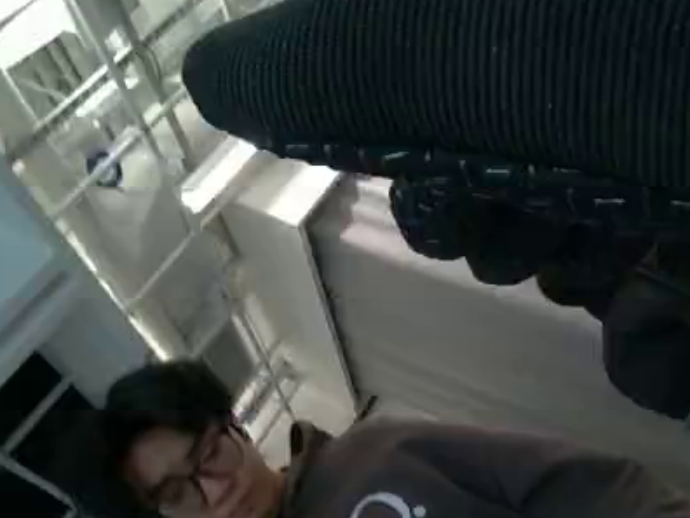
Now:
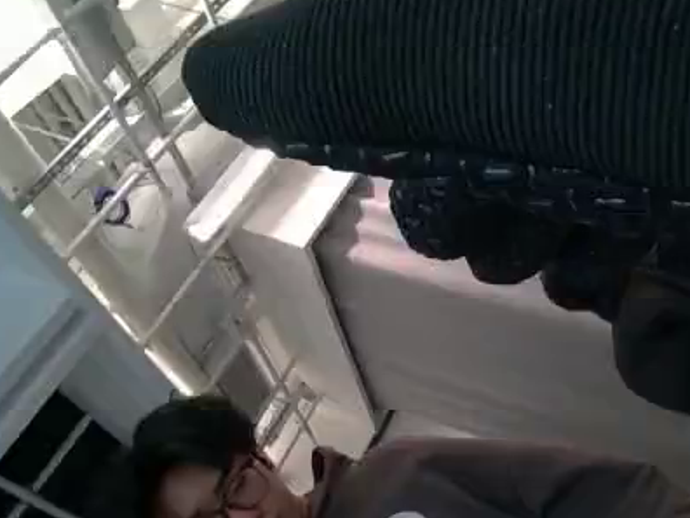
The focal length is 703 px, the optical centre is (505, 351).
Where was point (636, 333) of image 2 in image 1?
[626, 332]
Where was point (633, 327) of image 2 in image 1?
[622, 325]
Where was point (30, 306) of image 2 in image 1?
[13, 263]
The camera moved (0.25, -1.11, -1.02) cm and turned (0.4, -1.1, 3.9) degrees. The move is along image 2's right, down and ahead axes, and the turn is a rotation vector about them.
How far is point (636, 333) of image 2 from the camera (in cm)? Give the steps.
In image 1: (626, 332)
Lens distortion: small
With the camera's turn undone = (626, 332) rotated by (-0.4, 1.1, -3.9) degrees = (638, 328)
Parallax in y = 328 − 333 = -5 px, too small to triangulate
Estimated depth ≈ 148.0 cm
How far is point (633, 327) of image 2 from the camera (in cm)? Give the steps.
In image 1: (622, 325)
Lens distortion: small
With the camera's turn undone = (622, 325) rotated by (-0.4, 1.1, -3.9) degrees = (634, 321)
Parallax in y = 321 − 327 = -6 px, too small to triangulate
Estimated depth ≈ 148.3 cm
